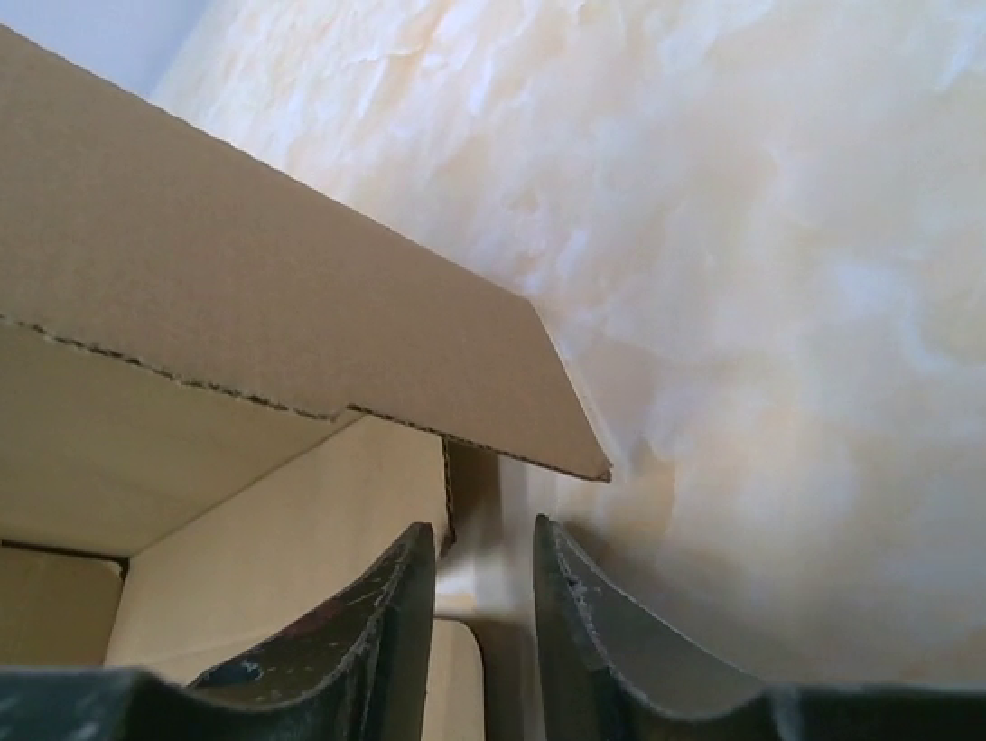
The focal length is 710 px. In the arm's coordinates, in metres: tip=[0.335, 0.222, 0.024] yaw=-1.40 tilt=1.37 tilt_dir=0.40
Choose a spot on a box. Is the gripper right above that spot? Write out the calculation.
Box: pixel (206, 384)
Going straight down, the gripper lands at: (530, 545)
Offset right in the picture ≈ 0.029 m, ignoring height (the point only appears left of the landing spot because of the viewpoint)
Offset up in the picture ≈ 0.001 m
Picture right, in the arm's axes = (cos(yaw), sin(yaw)) = (cos(-1.40), sin(-1.40)) = (0.170, -0.985)
Picture up, in the arm's axes = (-sin(yaw), cos(yaw)) = (0.985, 0.170)
Move = offset right × picture right + offset up × picture up = 0.029 × (0.170, -0.985) + 0.001 × (0.985, 0.170) = (0.006, -0.028) m
New position = tip + move = (0.335, 0.222) + (0.006, -0.028) = (0.341, 0.194) m
Distance to move = √(0.006² + (-0.028)²) = 0.029 m
Lined up (within 0.02 m)? 0.029 ≥ 0.02, so no
